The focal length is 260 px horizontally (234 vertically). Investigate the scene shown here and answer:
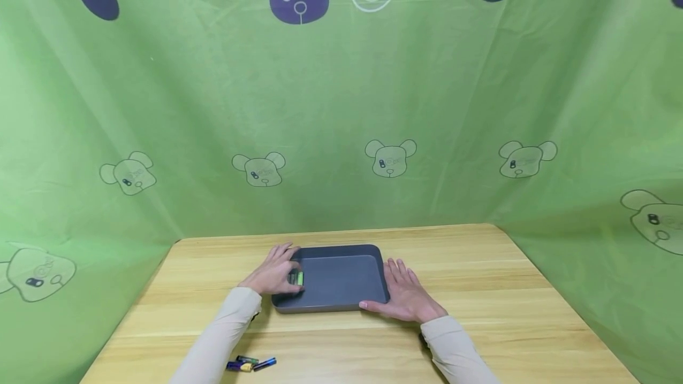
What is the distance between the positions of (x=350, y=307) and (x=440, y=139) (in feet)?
1.56

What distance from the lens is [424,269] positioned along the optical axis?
0.67 meters

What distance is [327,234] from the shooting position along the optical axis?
0.81 m

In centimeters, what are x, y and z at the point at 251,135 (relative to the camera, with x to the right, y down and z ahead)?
(-19.9, -13.8, 55.6)

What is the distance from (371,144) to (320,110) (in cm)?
14.8

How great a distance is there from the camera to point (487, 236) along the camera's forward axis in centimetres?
77.7

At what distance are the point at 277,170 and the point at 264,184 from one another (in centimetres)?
6.1

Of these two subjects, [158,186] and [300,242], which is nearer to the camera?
[158,186]

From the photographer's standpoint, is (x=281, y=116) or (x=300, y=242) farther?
(x=300, y=242)

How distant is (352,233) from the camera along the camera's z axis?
32.15 inches

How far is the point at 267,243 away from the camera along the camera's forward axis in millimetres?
770

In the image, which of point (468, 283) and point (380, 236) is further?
point (380, 236)

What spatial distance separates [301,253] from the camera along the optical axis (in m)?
0.74

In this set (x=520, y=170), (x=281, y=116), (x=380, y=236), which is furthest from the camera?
(x=380, y=236)

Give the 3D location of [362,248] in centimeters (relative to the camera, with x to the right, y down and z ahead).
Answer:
(5.7, 17.4, 72.3)

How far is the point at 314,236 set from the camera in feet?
2.62

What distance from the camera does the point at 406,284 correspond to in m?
0.57

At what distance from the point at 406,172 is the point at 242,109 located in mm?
420

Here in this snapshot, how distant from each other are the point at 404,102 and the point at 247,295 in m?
0.53

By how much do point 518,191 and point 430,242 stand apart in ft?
0.89

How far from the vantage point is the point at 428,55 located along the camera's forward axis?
1.623 feet

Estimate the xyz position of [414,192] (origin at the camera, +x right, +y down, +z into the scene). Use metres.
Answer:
(0.201, 0.001, 0.734)

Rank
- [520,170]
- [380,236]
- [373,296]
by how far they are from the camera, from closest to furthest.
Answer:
1. [373,296]
2. [520,170]
3. [380,236]
